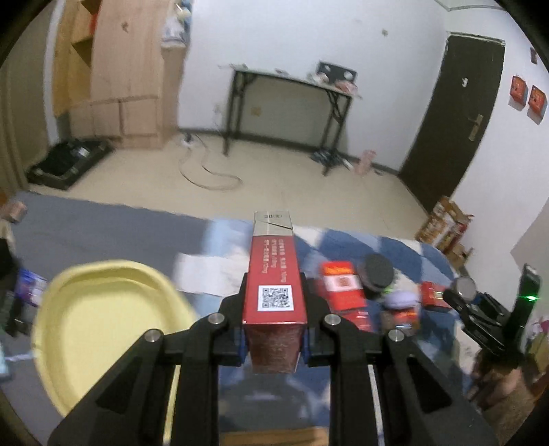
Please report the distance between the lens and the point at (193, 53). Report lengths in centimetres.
136.6 centimetres

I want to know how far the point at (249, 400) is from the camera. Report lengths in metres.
0.204 metres

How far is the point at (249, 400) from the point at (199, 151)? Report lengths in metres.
1.805 metres

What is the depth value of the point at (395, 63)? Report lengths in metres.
1.407 metres

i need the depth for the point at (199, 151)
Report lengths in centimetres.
167.2 centimetres

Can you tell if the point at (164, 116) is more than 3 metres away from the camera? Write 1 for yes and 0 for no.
0

